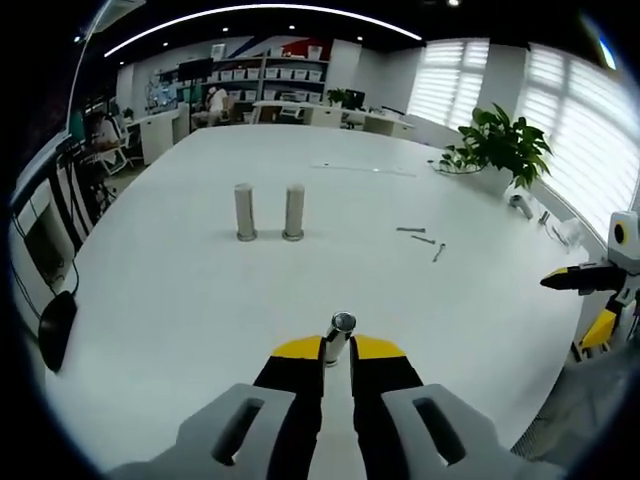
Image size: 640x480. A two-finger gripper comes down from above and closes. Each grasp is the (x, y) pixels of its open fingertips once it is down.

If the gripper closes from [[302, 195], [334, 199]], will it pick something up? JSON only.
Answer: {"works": false, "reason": "misses"}

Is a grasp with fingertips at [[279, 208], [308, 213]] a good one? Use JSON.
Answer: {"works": true}

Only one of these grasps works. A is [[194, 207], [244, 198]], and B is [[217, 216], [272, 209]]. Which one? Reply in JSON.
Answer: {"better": "B", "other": "misses"}

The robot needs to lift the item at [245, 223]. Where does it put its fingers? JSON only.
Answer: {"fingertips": [[230, 205], [261, 217]]}

